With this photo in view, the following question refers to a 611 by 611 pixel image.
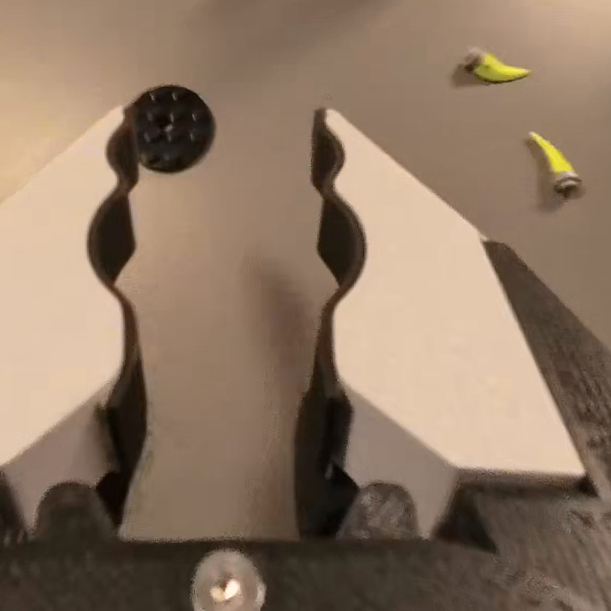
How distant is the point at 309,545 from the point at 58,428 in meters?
0.030

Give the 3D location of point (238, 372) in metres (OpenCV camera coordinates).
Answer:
(-0.022, 0.019, 0.193)

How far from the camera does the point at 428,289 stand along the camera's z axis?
0.089 metres

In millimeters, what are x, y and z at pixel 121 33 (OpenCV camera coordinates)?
(-71, -104, 209)

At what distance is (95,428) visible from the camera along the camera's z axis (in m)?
0.070

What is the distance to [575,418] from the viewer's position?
0.252 feet

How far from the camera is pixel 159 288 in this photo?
7.69 inches

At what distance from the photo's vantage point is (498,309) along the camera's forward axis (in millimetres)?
88

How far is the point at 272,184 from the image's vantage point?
201 mm

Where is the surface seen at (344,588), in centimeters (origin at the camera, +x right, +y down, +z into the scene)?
(0.3, 2.2, 5.7)

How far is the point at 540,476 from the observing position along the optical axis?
71 millimetres

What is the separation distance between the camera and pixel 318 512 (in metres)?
0.187

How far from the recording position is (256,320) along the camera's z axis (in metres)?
0.195
